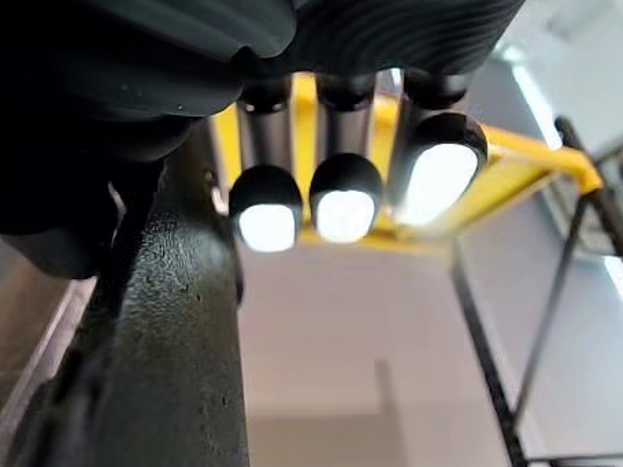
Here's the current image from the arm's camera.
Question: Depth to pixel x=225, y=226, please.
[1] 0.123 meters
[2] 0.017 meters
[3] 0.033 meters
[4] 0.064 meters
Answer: 1

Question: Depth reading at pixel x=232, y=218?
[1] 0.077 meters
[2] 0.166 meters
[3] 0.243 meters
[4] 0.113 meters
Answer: 4

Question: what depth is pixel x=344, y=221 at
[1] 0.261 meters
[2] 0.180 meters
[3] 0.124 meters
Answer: 3

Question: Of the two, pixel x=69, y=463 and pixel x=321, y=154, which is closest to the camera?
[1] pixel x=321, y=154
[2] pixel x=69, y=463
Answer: 2

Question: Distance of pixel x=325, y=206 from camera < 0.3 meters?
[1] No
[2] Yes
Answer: 2

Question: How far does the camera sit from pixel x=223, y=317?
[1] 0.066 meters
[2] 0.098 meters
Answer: 2

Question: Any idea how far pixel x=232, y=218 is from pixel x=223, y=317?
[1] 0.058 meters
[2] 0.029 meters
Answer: 2

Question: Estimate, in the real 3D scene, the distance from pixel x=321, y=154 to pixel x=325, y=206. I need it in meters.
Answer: 0.020 meters

